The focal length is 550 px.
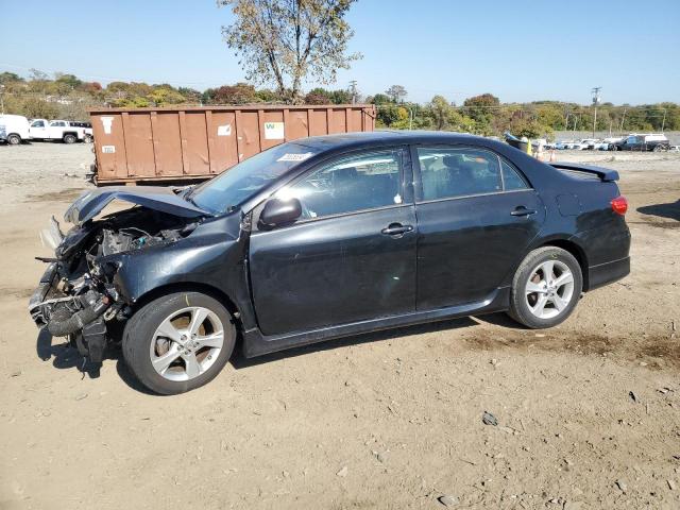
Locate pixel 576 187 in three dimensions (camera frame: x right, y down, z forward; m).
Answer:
(1.98, -0.56, 4.58)

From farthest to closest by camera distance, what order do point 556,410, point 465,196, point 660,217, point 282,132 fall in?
point 282,132, point 660,217, point 465,196, point 556,410

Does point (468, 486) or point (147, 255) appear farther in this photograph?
point (147, 255)

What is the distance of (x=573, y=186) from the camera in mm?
4566

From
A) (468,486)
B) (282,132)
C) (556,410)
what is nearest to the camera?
(468,486)

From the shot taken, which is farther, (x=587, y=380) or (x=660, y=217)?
(x=660, y=217)

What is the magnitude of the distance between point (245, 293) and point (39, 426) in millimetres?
1454

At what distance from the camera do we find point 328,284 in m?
3.73

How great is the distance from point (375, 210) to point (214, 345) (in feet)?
4.71

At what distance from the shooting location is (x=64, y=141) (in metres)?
38.4

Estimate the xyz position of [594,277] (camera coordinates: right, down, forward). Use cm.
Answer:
(218, 20, 468)

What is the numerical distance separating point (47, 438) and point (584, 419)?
318 centimetres

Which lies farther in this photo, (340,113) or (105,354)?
(340,113)

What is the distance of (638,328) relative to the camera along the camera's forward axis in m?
4.61

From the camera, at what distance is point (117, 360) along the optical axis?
163 inches

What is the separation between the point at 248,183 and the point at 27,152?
30.0 metres

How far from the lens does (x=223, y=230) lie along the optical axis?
3.57 m

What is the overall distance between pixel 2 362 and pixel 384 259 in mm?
2945

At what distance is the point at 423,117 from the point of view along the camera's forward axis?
127ft

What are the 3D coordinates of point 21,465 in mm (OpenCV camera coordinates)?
(-1699, 1126, 2922)

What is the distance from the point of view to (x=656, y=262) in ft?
21.2

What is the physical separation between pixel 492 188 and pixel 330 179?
4.32 feet

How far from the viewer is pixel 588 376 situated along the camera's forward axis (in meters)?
3.81
